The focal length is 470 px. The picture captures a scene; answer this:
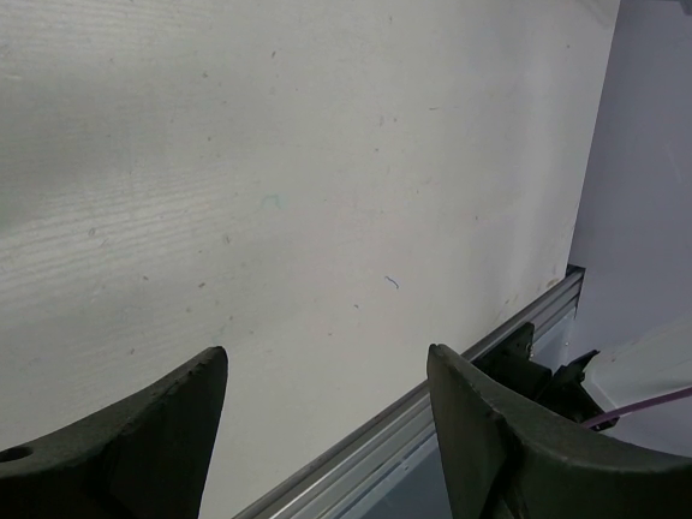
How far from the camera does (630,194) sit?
2.297ft

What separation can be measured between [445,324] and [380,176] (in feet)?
0.68

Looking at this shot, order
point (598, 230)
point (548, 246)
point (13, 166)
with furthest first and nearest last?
point (598, 230), point (548, 246), point (13, 166)

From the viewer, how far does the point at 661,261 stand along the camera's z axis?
2.285ft

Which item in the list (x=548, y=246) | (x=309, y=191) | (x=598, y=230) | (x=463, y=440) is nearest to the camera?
(x=463, y=440)

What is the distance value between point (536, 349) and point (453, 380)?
26.16 inches

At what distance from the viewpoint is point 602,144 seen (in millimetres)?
706

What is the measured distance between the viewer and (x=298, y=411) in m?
0.35

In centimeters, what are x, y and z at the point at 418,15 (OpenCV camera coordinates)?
(5.2, -17.4, 33.5)

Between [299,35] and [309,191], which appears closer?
[299,35]

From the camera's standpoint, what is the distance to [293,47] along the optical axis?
0.27 meters

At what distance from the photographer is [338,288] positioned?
351 millimetres

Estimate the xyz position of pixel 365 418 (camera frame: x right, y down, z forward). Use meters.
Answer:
(0.018, 0.147, 0.428)

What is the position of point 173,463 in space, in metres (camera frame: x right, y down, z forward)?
(-0.037, 0.044, 0.100)

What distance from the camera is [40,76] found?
187 millimetres

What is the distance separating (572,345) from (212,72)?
0.80 m

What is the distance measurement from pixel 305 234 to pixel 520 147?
1.009 feet

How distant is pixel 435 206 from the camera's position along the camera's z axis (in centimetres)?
41.5

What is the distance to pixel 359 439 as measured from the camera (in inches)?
16.90

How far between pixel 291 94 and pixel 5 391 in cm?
20.7

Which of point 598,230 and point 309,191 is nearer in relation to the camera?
point 309,191

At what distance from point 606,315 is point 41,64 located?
0.83 m

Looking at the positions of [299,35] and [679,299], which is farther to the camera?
[679,299]
